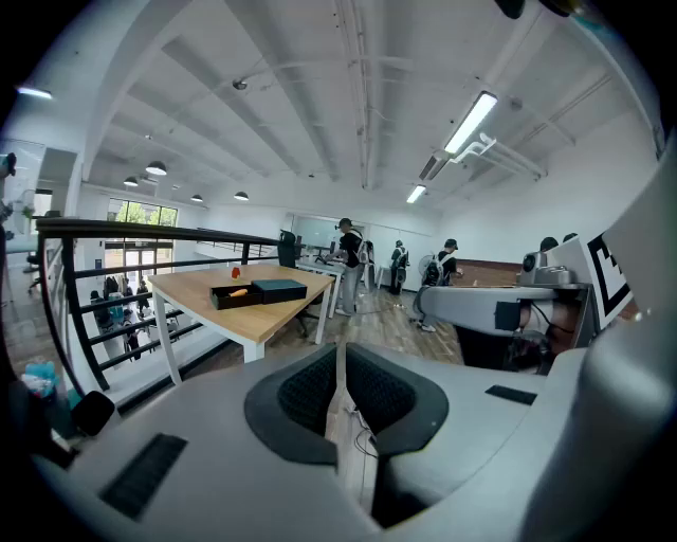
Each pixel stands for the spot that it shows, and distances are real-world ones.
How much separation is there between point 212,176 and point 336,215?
17.344ft

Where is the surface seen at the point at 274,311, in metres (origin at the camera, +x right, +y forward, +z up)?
(-0.257, 0.607, -0.175)

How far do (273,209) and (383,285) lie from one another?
16.135 feet

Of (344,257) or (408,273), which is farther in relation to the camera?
(408,273)

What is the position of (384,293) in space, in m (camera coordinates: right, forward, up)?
(1.384, 4.668, -0.763)

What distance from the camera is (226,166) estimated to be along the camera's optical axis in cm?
446.4

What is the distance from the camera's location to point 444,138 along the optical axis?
6.984 ft

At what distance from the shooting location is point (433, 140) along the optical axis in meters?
2.31

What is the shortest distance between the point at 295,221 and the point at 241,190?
284.6cm

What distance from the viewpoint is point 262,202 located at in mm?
5681

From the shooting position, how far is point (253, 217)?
5.73 metres

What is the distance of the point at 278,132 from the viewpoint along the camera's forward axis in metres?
3.19

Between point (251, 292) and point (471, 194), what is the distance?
209.48 inches

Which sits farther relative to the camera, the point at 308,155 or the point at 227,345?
the point at 308,155

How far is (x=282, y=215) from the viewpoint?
564.8cm

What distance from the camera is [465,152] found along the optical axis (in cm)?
167.2

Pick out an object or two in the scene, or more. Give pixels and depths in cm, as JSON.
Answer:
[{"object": "box", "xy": [234, 296], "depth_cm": 54.6}]

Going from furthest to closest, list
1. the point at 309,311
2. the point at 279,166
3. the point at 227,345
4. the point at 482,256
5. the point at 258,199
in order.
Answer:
the point at 258,199
the point at 279,166
the point at 482,256
the point at 309,311
the point at 227,345
